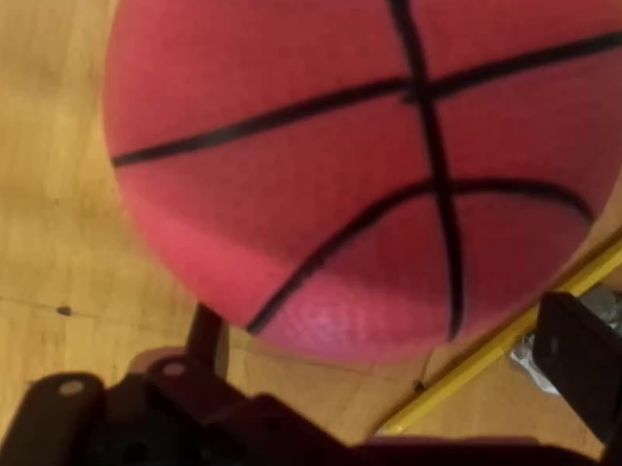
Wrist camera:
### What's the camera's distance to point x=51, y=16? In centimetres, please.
18.7 centimetres

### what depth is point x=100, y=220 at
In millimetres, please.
216 millimetres

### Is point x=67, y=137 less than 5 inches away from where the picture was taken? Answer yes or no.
No

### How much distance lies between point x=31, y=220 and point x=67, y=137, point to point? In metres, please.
0.038 metres

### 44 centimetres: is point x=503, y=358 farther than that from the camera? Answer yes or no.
No

